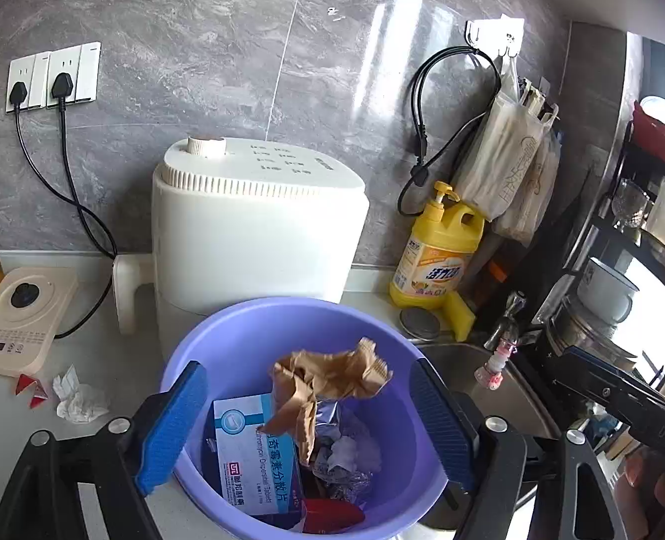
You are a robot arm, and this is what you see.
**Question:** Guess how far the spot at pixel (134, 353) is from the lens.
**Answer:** 33.1 centimetres

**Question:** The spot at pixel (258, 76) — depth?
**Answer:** 34.9 centimetres

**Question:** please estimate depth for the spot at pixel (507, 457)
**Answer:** 5.7 centimetres

